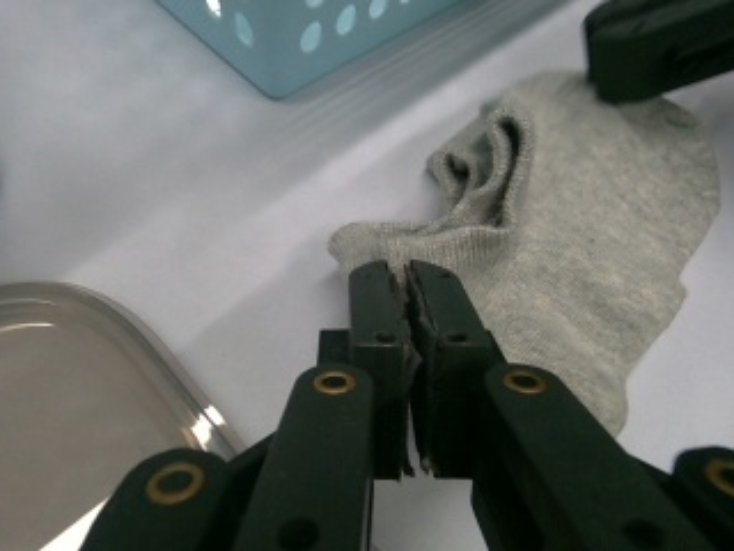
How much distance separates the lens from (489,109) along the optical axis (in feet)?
0.548

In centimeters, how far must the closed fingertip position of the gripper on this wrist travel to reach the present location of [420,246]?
1.4

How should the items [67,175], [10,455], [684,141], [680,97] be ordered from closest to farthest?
[10,455] → [67,175] → [684,141] → [680,97]

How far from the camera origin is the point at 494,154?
0.470ft

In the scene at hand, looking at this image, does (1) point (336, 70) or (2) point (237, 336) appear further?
(1) point (336, 70)

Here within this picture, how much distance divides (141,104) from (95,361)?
0.086 m

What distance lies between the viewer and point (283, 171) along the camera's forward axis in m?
0.153

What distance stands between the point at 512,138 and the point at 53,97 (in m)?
0.141

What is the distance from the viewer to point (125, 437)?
4.20 inches

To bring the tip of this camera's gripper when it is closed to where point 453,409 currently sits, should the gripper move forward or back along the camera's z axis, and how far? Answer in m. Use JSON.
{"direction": "back", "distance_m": 0.037}

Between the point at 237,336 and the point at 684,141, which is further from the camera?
the point at 684,141

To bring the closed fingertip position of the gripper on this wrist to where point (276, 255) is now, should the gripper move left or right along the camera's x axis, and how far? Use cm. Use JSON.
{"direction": "left", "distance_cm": 3.1}

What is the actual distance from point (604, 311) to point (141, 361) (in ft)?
0.386

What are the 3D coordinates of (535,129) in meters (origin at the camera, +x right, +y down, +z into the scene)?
(0.049, -0.043, 0.148)

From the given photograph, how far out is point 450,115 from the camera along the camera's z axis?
17.6 cm

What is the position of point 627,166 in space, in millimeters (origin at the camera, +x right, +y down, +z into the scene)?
(86, -36, 168)

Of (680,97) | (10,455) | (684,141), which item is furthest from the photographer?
(680,97)

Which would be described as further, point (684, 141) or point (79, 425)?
point (684, 141)

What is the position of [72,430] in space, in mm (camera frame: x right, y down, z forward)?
(-65, 34, 106)

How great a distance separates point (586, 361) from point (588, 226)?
4.7 centimetres

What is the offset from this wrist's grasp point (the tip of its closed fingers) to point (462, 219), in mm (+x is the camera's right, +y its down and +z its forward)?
(20, -17, 23)

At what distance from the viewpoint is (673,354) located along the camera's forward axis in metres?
0.145

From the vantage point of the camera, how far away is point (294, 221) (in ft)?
0.475

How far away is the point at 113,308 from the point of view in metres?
0.121

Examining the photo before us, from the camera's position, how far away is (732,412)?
14.0cm

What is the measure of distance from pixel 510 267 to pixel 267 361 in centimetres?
6.7
